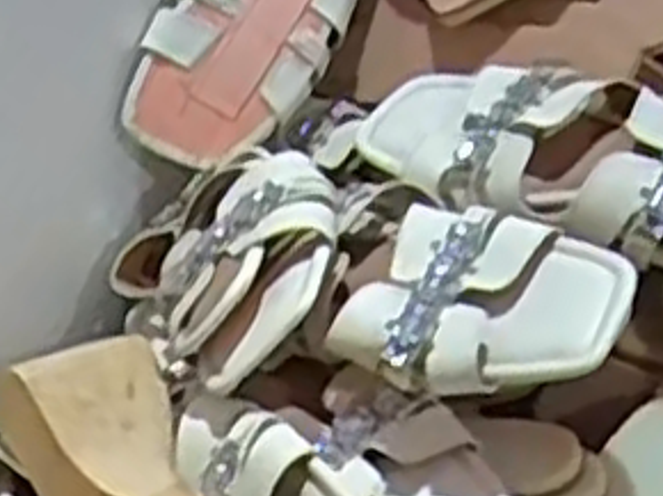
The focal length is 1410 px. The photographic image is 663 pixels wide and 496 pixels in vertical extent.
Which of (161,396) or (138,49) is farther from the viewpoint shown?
(138,49)

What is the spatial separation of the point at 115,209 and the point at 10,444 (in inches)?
6.94

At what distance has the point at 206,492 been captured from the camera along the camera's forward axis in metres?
0.599

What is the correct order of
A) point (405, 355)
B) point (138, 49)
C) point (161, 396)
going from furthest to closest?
point (138, 49), point (161, 396), point (405, 355)

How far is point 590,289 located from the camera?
0.616 m

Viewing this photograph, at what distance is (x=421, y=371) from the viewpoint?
62.7cm

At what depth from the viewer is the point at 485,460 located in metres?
0.647

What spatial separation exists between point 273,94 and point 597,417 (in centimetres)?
24.3

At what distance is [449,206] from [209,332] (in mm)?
141

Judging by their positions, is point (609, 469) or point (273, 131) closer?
point (609, 469)

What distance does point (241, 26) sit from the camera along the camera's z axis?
2.440 feet

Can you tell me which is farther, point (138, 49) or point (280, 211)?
point (138, 49)

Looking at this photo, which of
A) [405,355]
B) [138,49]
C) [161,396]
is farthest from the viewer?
[138,49]

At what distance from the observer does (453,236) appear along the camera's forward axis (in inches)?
25.08

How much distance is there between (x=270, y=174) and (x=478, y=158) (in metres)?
0.099

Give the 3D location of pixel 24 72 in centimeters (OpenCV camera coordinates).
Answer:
(-15.1, -8.7, 68.5)

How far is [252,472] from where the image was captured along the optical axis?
0.590 metres

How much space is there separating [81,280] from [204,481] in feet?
0.652

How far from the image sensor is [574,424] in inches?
27.49

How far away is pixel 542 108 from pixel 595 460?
16.8cm

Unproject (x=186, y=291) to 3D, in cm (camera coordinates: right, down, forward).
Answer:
(-6.9, 2.1, 66.5)

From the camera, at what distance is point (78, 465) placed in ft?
2.023

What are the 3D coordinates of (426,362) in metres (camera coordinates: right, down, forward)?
(0.041, 0.049, 0.619)
